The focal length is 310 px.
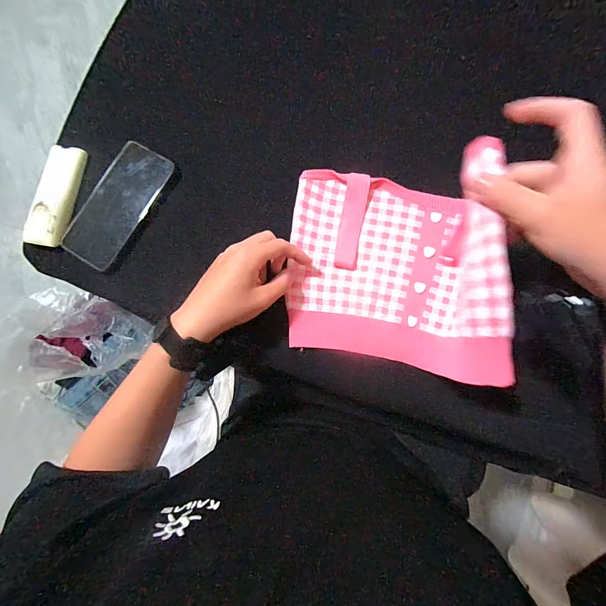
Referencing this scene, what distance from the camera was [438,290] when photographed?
0.37 metres

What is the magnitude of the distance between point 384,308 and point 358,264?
0.199ft

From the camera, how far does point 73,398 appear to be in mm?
632

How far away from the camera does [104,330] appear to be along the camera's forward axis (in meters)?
0.56

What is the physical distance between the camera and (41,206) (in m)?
0.39

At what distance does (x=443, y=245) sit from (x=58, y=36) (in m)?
1.99

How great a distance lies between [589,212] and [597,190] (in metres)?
0.01

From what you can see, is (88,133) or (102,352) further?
(102,352)

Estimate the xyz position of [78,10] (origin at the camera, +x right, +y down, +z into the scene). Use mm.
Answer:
(-1000, -1310, 1397)

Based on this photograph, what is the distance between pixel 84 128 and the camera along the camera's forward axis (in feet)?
1.36

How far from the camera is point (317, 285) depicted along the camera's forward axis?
37.3 centimetres

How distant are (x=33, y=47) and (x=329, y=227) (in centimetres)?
192.8

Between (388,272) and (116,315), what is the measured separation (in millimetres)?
503

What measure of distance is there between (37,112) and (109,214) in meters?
1.54

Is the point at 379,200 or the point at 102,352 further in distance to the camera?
the point at 102,352

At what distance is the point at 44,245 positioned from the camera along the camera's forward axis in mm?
394

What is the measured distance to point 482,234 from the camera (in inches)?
10.23

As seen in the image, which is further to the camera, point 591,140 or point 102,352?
point 102,352

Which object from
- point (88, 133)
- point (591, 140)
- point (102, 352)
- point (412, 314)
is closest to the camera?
point (591, 140)

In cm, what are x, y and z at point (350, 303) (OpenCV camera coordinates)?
(5.7, 0.0, 36.7)

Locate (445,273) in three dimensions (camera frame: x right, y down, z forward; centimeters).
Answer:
(16.9, -3.5, 36.7)

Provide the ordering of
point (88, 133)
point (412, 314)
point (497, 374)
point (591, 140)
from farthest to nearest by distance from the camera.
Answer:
point (88, 133) > point (412, 314) > point (497, 374) > point (591, 140)

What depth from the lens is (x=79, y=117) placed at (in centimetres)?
41.2
